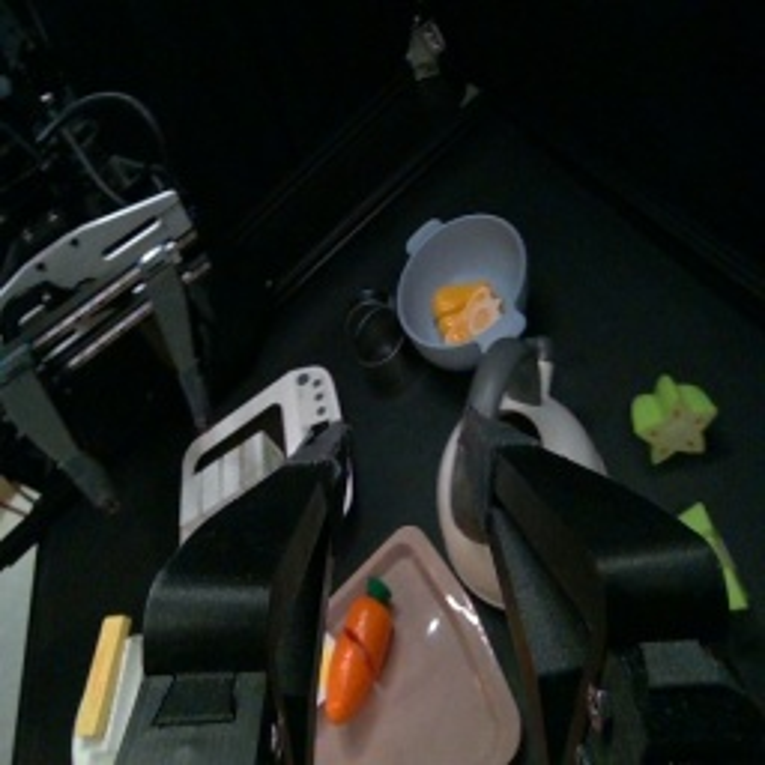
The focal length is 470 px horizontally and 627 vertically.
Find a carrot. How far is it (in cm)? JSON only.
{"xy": [360, 655], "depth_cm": 32.6}
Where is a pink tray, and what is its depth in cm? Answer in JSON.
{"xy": [443, 694], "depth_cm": 31.8}
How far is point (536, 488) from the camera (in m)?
0.100
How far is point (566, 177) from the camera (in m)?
0.488
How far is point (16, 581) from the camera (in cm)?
59.9
